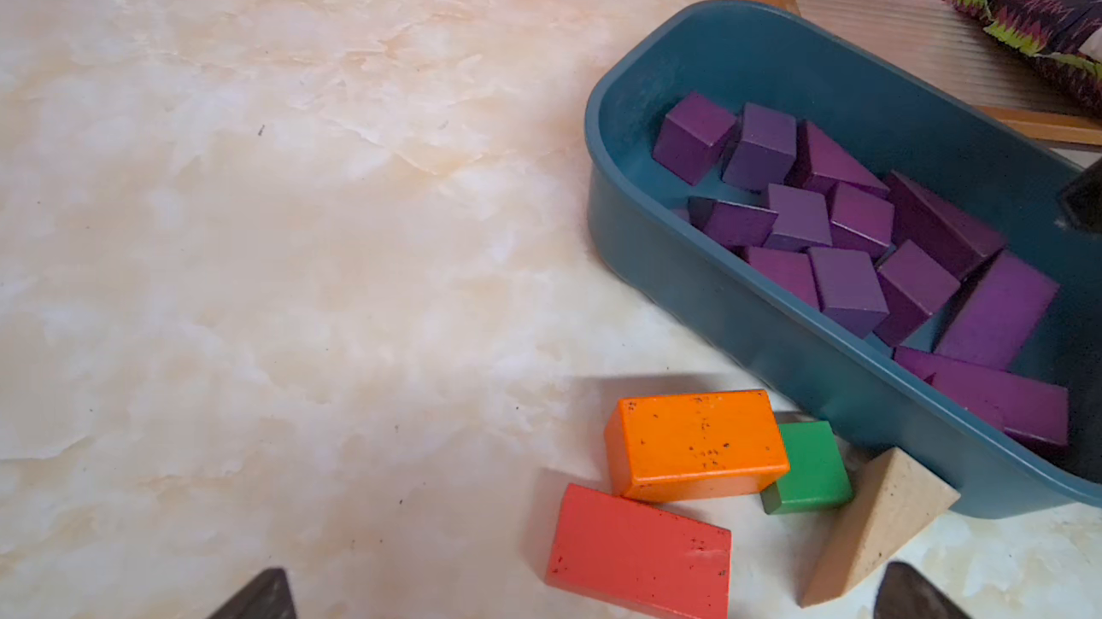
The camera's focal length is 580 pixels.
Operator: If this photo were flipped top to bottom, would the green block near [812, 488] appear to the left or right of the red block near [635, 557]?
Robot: Right.
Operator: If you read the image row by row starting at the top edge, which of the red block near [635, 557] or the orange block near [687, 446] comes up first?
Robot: The orange block.
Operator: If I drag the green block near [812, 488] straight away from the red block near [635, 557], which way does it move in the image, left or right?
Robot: Right.
